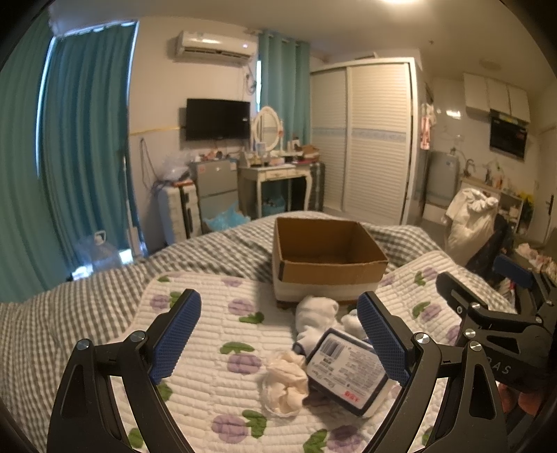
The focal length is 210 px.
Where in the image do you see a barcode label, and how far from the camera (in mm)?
(348, 371), 206 mm

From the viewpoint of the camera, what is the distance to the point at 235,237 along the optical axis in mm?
634

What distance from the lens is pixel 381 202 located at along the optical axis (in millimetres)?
2248

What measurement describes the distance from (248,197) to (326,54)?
262.0cm

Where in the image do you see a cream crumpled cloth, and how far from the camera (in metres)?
[284,381], 0.228 metres

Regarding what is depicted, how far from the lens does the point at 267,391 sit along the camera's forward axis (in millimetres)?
231

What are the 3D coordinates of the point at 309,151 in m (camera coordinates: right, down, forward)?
(0.388, -0.982, 2.389)

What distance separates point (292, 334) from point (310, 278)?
0.336 feet

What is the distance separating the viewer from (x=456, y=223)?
1.180 metres

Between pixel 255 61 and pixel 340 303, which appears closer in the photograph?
pixel 340 303

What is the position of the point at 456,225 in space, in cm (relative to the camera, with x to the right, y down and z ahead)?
(133.2, -6.7, 117.1)

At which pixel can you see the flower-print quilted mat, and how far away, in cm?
[216, 324], 33.2 cm

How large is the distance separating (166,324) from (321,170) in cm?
266.1

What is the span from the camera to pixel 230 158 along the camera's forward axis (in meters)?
1.865

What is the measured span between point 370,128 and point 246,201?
63.90 inches

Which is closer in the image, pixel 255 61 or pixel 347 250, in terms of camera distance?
pixel 347 250

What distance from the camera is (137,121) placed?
143.7 cm

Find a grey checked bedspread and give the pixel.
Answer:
(52, 313)

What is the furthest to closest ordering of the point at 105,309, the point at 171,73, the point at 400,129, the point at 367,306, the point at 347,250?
the point at 400,129 → the point at 171,73 → the point at 347,250 → the point at 105,309 → the point at 367,306

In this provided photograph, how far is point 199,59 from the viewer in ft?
5.022
